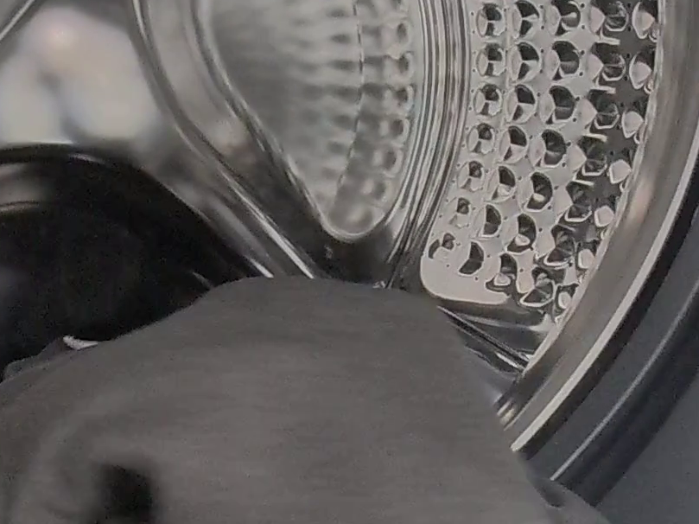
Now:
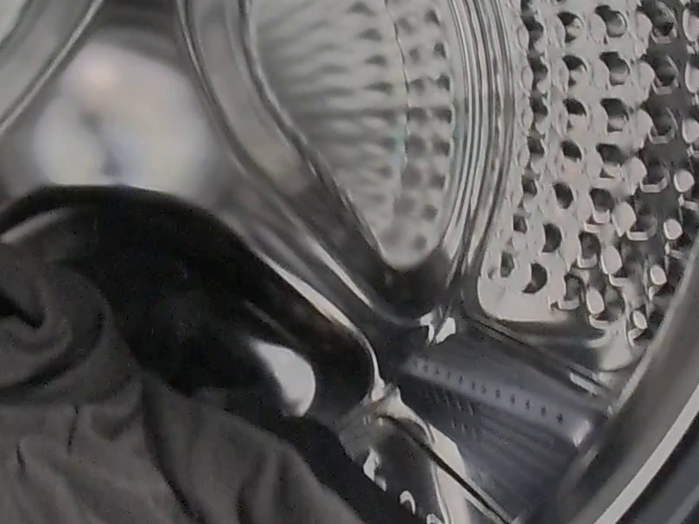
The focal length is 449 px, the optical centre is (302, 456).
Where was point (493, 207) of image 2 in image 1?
[440, 188]
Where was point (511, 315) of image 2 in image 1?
[449, 294]
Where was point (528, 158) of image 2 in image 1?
[476, 142]
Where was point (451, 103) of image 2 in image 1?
[409, 84]
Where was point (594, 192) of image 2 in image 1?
[535, 178]
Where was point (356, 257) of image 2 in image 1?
[300, 231]
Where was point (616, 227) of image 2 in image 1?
[552, 213]
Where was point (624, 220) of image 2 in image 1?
[560, 206]
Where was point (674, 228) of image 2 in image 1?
[606, 215]
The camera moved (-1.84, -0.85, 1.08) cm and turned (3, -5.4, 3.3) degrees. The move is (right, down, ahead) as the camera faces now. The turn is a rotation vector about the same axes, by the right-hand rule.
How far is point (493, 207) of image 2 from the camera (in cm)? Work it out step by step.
In image 1: (440, 188)
Lens distortion: too large to triangulate
Depth by eye ≈ 28.7 cm
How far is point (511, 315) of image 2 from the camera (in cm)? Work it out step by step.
In image 1: (449, 294)
Lens distortion: too large to triangulate
Depth by eye ≈ 28.6 cm
